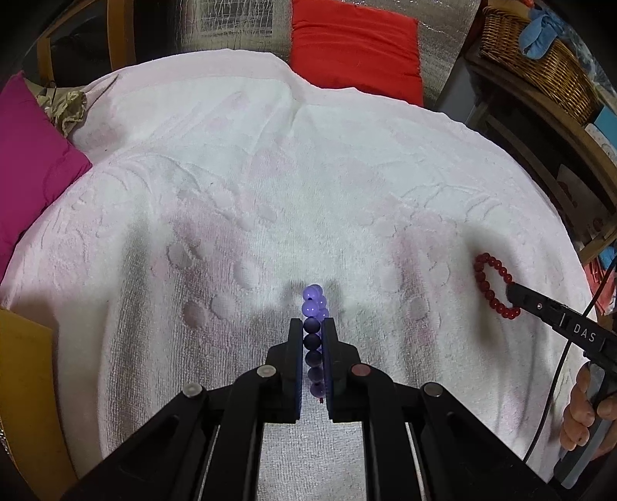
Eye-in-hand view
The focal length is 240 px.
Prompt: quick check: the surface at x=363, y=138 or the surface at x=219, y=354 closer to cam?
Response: The surface at x=219, y=354

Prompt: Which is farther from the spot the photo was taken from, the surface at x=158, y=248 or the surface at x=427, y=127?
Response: The surface at x=427, y=127

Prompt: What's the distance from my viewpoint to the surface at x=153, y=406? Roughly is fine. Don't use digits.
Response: Ninety-five millimetres

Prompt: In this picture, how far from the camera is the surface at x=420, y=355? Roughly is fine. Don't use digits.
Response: One hundred thirty-three millimetres

